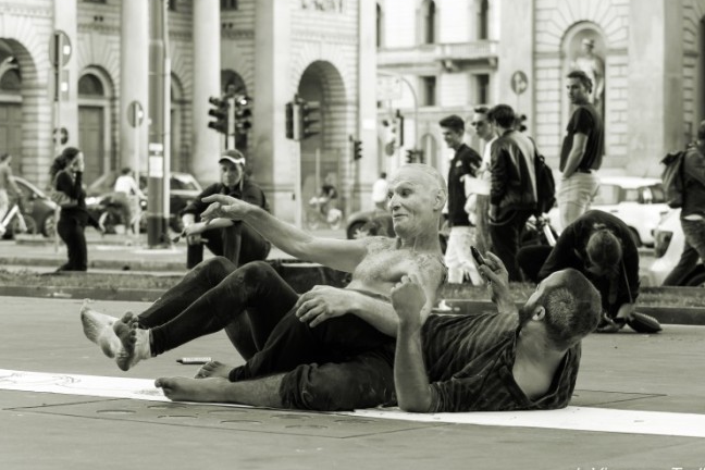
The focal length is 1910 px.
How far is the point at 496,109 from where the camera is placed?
18.9m

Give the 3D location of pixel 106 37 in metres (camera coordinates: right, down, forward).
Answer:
(-7.56, -6.06, 58.54)

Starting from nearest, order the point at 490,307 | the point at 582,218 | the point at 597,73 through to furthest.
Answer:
the point at 582,218 < the point at 490,307 < the point at 597,73

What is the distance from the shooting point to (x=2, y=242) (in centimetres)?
4216

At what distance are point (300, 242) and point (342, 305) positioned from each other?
0.72m

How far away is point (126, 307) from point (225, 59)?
4353cm

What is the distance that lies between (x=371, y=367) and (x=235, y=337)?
90 centimetres

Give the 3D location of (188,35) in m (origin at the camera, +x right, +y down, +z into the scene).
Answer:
(-5.27, -6.43, 61.40)

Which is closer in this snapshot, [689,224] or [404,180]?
[404,180]

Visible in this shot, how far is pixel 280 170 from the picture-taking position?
5937 cm

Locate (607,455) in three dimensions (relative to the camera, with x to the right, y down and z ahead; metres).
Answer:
(0.99, 0.86, 7.42)

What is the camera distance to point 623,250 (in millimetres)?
14562

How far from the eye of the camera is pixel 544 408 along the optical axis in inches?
351

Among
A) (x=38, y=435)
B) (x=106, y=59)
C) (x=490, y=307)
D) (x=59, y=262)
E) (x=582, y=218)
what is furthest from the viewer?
(x=106, y=59)

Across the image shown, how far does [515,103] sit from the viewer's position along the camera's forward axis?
43.0m

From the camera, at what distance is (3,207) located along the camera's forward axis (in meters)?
42.9

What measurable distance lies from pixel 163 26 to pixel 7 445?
80.9 feet

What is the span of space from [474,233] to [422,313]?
11.9 meters

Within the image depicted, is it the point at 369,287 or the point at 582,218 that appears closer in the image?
the point at 369,287

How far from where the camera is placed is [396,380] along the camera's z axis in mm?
8539

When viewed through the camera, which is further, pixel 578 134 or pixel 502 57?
pixel 502 57

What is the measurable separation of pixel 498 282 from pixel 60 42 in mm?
23948

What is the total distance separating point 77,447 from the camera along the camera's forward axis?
7.55 meters
